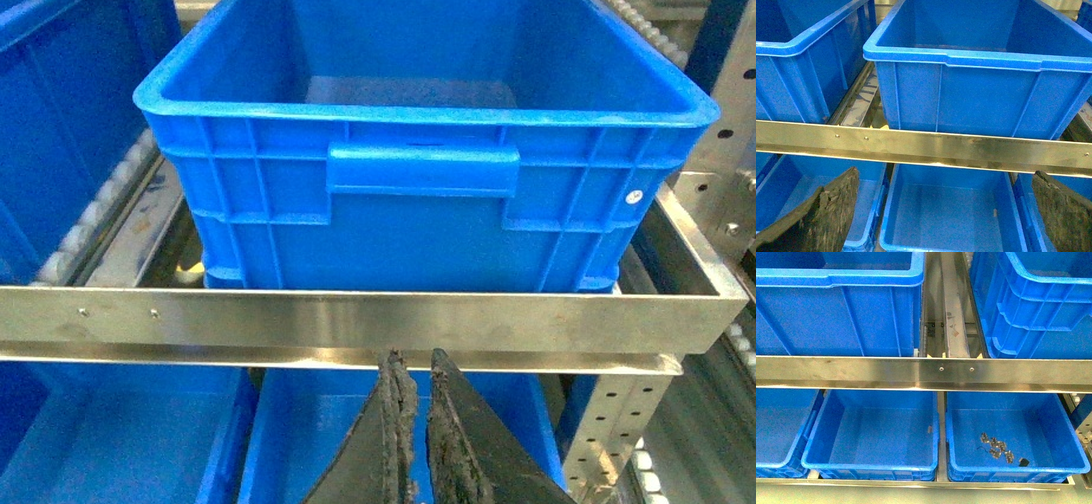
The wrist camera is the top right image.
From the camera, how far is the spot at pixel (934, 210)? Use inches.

33 inches

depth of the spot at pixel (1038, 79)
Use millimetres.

287 millimetres

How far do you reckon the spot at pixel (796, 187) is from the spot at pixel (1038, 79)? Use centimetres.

93 centimetres

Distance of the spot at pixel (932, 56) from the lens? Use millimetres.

276 millimetres

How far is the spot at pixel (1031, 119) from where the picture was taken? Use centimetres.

35 centimetres

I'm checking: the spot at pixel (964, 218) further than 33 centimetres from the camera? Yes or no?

yes

